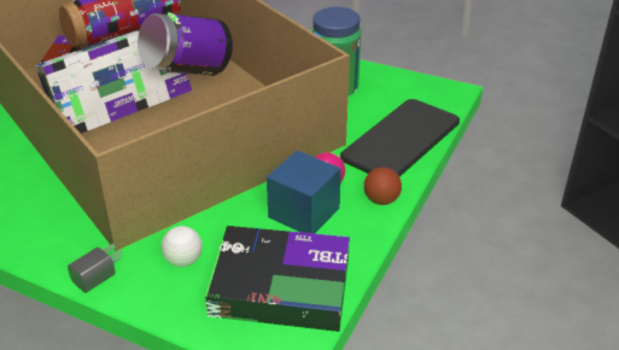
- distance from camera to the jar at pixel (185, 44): 0.905m
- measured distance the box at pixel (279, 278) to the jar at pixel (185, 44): 0.326m
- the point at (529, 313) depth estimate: 1.809m
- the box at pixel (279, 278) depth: 0.724m
